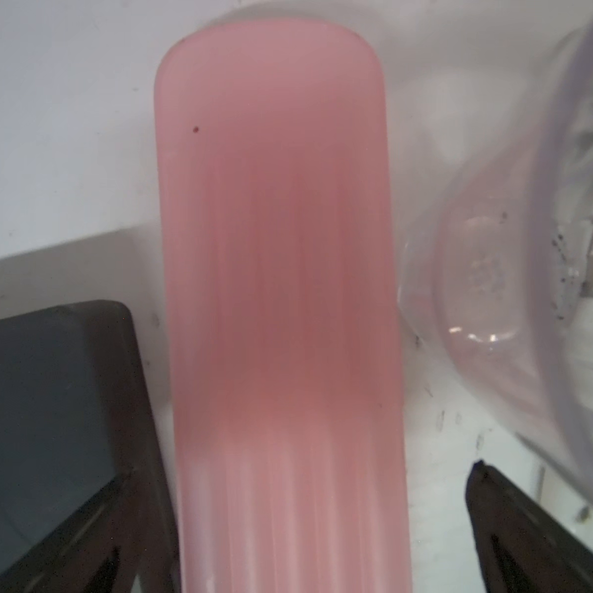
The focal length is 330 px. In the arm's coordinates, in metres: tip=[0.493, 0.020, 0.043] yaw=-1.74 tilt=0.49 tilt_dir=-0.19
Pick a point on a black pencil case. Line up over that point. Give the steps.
Black pencil case: pixel (0, 410)
Where the gripper would land: (307, 475)
Gap right in the picture: about -0.095 m
Gap up in the picture: about 0.016 m
Picture right, in the arm's axes = (cos(yaw), sin(yaw)) = (cos(-1.74), sin(-1.74)) = (-0.168, -0.986)
Picture up, in the arm's axes = (-sin(yaw), cos(yaw)) = (0.986, -0.168)
Move = gap right * picture right + gap up * picture up = -0.095 * (-0.168, -0.986) + 0.016 * (0.986, -0.168) = (0.032, 0.091) m
Goal = tip + move = (0.493, 0.020) + (0.032, 0.091) = (0.525, 0.111) m
Distance to move = sqrt(0.032^2 + 0.091^2) = 0.096 m
Lined up before the move (within 0.02 m)? 0.096 >= 0.02, so no
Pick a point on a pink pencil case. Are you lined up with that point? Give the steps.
Pink pencil case: pixel (277, 256)
Where the gripper would land: (307, 475)
Gap right in the picture: about -0.010 m
Gap up in the picture: about 0.061 m
Picture right, in the arm's axes = (cos(yaw), sin(yaw)) = (cos(-1.74), sin(-1.74)) = (-0.168, -0.986)
Picture up, in the arm's axes = (-sin(yaw), cos(yaw)) = (0.986, -0.168)
Move = gap right * picture right + gap up * picture up = -0.010 * (-0.168, -0.986) + 0.061 * (0.986, -0.168) = (0.062, 0.000) m
Goal = tip + move = (0.493, 0.020) + (0.062, 0.000) = (0.555, 0.020) m
Distance to move = sqrt(0.062^2 + 0.000^2) = 0.062 m
Lined up (within 0.02 m)? 0.062 >= 0.02, so no
